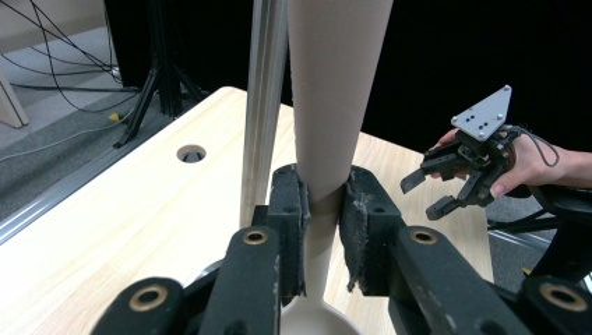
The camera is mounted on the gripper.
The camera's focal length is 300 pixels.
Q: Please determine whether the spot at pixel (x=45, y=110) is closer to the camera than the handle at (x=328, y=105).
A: no
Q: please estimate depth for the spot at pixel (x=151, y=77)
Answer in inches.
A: 52.5 in
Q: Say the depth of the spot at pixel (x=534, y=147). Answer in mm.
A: 381 mm
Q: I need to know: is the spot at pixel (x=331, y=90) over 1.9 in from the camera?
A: yes
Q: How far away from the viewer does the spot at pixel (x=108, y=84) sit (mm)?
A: 1648 mm
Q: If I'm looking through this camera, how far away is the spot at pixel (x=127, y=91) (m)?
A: 1.578 m
